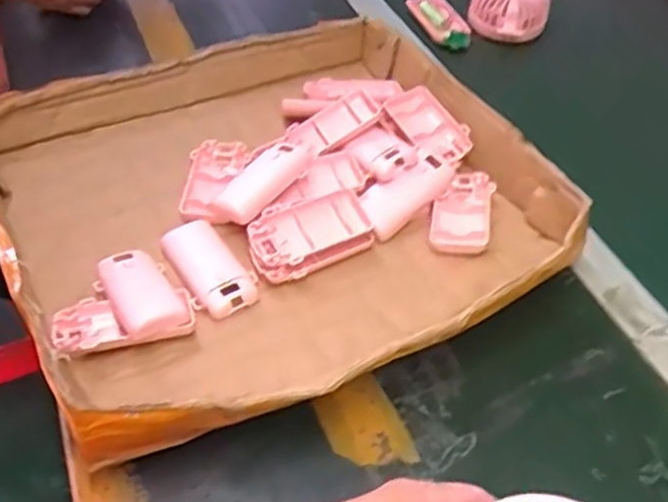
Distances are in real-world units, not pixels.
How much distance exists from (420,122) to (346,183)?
0.114 m

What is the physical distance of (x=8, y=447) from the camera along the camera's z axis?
1.162 meters

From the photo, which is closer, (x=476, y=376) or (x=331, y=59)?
(x=476, y=376)

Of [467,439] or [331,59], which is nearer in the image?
[467,439]

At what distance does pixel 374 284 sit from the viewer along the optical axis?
1.661ft

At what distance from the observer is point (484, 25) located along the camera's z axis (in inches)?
29.62

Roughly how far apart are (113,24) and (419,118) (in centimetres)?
39.6

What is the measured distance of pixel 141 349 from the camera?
0.459 meters

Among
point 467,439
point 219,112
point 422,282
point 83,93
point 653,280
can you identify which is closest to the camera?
point 467,439

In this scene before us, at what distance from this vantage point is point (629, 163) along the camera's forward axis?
3.089 feet

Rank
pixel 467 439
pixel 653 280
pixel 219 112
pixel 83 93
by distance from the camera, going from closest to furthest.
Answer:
1. pixel 467 439
2. pixel 83 93
3. pixel 219 112
4. pixel 653 280

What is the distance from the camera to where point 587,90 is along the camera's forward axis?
0.905 m

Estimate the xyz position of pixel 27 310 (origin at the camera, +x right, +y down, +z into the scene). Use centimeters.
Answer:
(-19.2, 3.7, 41.6)

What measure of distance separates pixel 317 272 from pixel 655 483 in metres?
0.268

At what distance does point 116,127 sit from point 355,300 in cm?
29.0

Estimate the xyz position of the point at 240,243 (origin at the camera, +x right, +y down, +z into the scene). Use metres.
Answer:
(-0.077, -0.007, 0.551)

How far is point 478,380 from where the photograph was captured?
477 millimetres

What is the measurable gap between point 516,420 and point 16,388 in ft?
3.075

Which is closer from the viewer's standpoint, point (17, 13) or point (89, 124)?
point (89, 124)

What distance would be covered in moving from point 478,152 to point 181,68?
0.940ft

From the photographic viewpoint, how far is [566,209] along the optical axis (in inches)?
19.86

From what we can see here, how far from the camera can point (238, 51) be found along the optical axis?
2.138 ft
